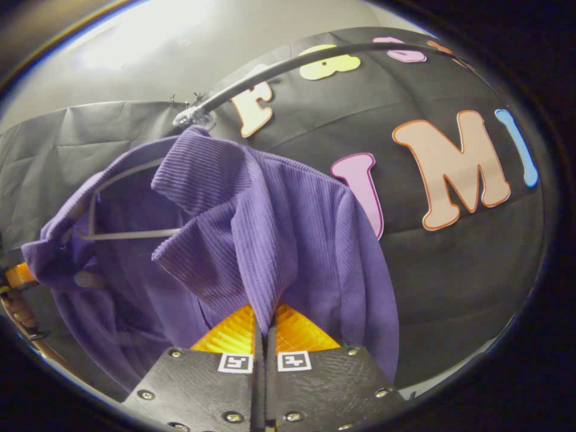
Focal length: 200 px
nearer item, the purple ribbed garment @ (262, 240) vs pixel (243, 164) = purple ribbed garment @ (262, 240)
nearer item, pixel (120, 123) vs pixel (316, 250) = pixel (316, 250)
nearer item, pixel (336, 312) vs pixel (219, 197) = pixel (219, 197)
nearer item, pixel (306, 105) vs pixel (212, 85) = pixel (306, 105)
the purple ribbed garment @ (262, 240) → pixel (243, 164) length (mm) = 68
